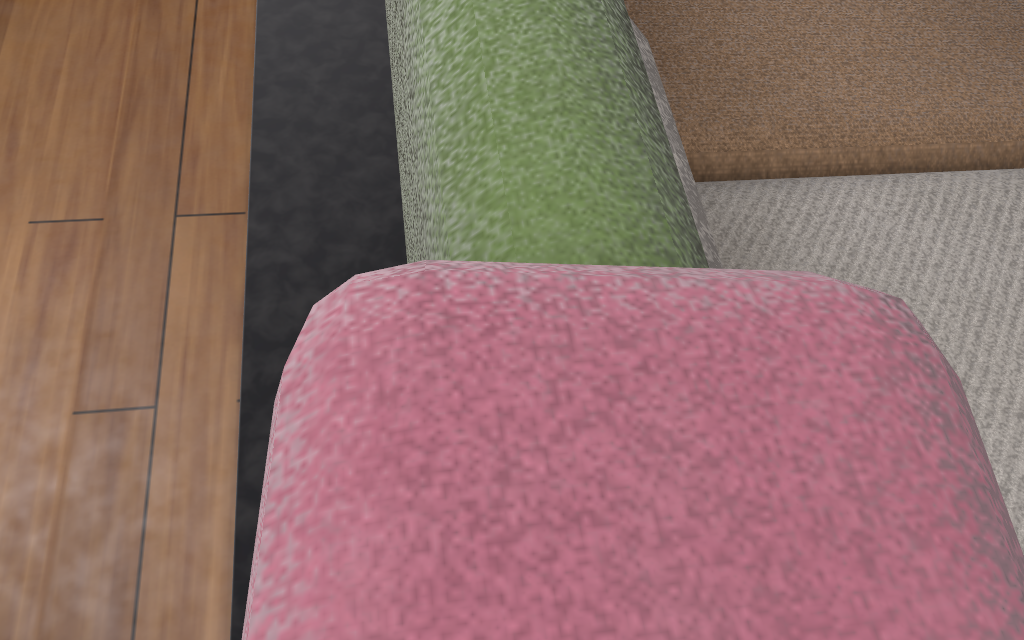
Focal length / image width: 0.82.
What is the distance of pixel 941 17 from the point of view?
3.793 feet

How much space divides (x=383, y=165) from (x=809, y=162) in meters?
0.934

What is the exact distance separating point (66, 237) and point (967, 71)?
58.89 inches

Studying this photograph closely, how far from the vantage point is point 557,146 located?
1.553 ft

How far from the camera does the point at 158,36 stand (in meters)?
1.864

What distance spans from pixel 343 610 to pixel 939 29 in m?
1.195

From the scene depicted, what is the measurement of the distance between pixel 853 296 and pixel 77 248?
5.031ft

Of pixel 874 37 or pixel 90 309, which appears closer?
pixel 874 37

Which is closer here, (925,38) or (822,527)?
(822,527)

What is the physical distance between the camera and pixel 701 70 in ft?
3.447

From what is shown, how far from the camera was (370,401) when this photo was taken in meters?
0.279

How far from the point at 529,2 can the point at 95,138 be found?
4.706 ft

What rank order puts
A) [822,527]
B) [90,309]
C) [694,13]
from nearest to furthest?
[822,527]
[694,13]
[90,309]

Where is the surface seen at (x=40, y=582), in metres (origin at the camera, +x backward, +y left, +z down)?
(-1.221, 0.684, 0.381)

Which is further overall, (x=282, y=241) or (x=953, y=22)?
(x=282, y=241)

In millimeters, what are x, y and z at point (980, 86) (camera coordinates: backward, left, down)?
(-1083, -603, -300)

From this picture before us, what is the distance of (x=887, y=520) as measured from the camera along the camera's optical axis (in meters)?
0.268

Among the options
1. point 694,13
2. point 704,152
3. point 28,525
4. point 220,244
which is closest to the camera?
point 704,152

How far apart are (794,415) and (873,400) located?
30 millimetres

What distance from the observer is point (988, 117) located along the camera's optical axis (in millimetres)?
1054

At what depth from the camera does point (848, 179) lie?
0.983 m

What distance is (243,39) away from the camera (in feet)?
6.179

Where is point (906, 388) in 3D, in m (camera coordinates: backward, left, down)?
(-0.299, -0.140, 0.024)
